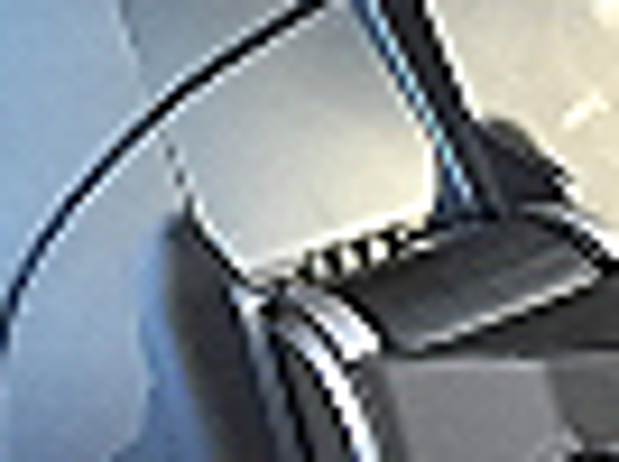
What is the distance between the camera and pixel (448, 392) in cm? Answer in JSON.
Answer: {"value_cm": 32.8}
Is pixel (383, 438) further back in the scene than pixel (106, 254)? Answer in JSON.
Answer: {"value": false}
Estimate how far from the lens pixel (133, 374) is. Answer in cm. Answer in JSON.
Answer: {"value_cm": 41.3}
